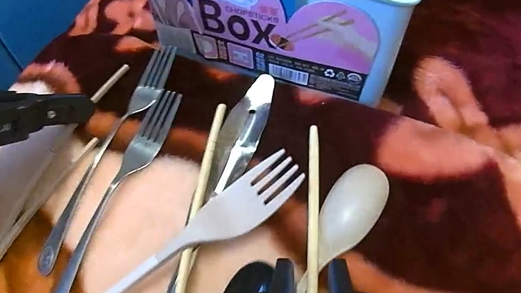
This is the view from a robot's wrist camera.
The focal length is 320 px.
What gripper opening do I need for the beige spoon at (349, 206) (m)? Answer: Approx. 0.027 m.
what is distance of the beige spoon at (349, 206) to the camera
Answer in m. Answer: Approx. 0.156 m.
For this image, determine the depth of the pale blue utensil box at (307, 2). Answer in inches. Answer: Approx. 5.5 in.
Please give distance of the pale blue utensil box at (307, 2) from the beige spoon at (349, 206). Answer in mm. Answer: Approx. 106 mm.
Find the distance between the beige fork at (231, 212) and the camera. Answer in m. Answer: Approx. 0.146 m.
